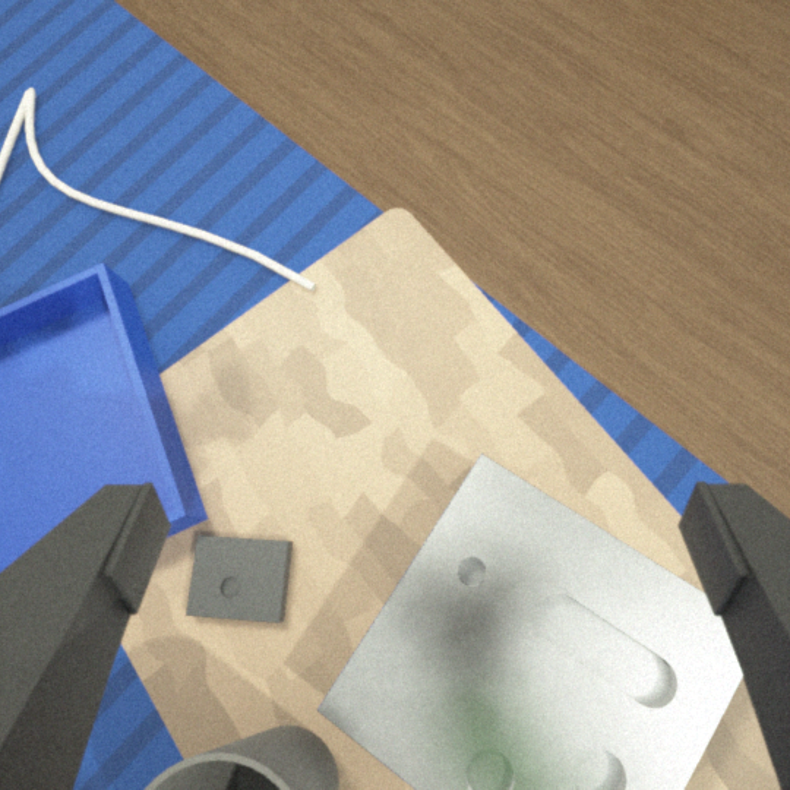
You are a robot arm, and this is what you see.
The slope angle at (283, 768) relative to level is 83 degrees.
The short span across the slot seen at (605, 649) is 26 mm.
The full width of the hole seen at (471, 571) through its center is 16 mm.
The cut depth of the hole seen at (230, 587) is 4 mm.
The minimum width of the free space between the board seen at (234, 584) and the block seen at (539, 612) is 51 mm.
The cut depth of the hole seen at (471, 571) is 15 mm.
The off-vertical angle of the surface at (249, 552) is 90 degrees.
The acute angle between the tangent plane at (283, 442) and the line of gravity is 90 degrees.
